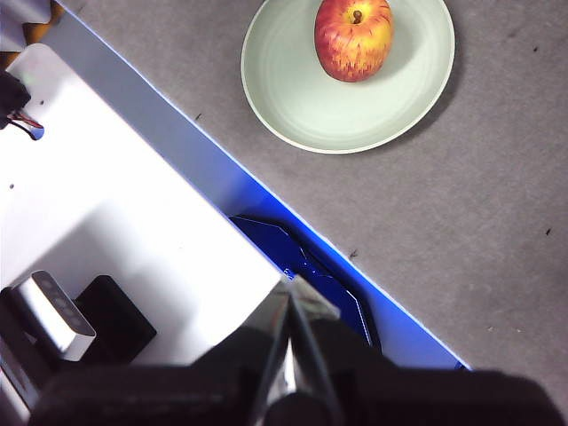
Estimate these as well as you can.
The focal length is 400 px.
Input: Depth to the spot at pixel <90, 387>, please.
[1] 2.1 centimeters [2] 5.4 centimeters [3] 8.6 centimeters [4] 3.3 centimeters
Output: 2
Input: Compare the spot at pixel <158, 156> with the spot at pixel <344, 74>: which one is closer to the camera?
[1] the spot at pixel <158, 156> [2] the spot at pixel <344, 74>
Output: 2
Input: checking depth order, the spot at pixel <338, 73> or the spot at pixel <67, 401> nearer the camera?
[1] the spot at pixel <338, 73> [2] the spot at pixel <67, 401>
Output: 2
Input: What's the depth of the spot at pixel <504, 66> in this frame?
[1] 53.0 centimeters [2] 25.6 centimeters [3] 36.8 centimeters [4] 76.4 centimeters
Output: 3
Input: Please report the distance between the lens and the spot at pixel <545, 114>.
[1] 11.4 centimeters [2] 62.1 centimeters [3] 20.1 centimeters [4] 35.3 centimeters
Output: 4
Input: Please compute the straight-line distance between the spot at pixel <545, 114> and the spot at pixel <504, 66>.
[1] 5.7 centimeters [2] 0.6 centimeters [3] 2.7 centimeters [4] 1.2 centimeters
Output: 1
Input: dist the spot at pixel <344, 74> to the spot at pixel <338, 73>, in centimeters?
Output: 0.6 centimeters.
